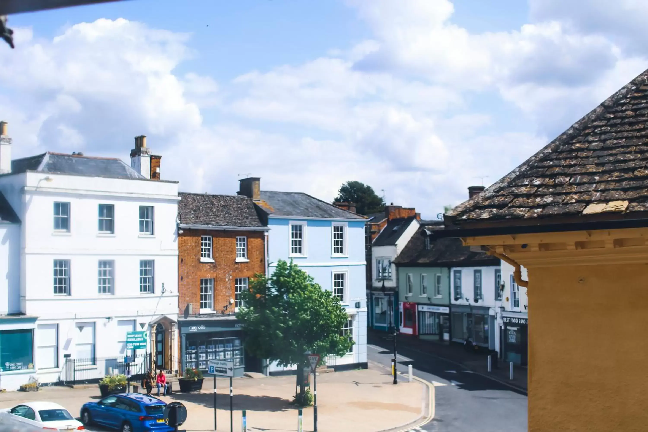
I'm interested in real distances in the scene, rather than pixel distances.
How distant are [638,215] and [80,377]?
103 feet

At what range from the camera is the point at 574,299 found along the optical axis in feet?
22.1

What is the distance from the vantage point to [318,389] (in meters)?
35.1

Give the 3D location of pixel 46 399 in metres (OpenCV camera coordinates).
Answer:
(-11.92, 7.91, 29.16)

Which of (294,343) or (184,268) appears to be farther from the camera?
(184,268)

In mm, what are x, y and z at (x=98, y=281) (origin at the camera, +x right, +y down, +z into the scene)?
(-11414, 3327, 34281)

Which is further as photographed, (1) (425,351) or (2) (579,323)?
(1) (425,351)

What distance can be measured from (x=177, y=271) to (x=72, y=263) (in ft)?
18.4

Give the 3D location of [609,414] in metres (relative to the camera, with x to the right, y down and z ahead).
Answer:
(2.75, 1.91, 6.52)

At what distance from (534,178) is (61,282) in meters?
30.3

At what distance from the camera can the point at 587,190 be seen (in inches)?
264

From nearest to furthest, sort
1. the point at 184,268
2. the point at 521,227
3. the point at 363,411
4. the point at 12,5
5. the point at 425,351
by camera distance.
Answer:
the point at 12,5, the point at 521,227, the point at 363,411, the point at 184,268, the point at 425,351

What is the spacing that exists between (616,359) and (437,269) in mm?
47074

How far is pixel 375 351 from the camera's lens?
47750mm

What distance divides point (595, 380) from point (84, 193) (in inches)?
1213

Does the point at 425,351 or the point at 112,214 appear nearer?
the point at 112,214

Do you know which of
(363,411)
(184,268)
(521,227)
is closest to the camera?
(521,227)

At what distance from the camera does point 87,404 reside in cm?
2561

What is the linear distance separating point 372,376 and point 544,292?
112 ft

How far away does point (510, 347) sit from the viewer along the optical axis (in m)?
43.6

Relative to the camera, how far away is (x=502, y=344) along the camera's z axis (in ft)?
146

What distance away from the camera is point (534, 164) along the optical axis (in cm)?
753

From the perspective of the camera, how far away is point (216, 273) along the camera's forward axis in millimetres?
38250
